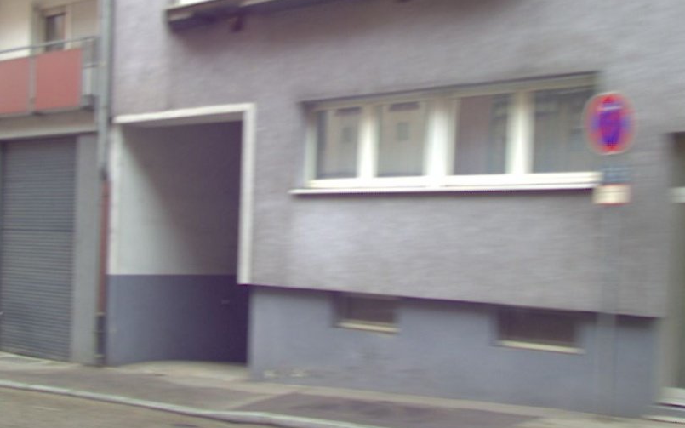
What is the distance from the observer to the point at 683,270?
8657mm

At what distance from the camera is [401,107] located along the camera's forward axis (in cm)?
1116

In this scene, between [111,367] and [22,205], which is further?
[22,205]

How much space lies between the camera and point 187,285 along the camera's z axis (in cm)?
1472

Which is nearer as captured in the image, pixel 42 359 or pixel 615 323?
pixel 615 323

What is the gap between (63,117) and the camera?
1414cm

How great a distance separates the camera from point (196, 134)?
48.8 feet

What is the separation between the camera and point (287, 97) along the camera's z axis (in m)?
11.4

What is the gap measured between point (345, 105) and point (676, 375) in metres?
5.10

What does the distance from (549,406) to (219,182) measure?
8043 mm

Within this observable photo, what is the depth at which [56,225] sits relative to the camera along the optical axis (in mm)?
14462

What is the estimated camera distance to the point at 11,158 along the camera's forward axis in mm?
15214

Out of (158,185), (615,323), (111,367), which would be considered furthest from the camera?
(158,185)

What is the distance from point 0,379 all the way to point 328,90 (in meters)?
6.44

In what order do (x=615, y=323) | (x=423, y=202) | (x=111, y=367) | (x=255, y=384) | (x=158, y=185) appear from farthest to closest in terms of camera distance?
1. (x=158, y=185)
2. (x=111, y=367)
3. (x=255, y=384)
4. (x=423, y=202)
5. (x=615, y=323)

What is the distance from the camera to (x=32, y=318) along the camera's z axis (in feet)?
48.1

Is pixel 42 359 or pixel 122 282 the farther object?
pixel 42 359

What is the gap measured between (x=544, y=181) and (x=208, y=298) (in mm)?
7488

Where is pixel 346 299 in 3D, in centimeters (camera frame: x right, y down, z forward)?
(4, 108, 1107)

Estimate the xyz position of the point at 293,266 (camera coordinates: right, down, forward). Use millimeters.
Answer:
(-673, 683, 11248)

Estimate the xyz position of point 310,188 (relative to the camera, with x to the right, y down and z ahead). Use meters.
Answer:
(-0.43, -0.31, 11.06)

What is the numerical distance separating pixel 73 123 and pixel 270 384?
579cm

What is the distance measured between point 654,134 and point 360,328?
13.6 feet
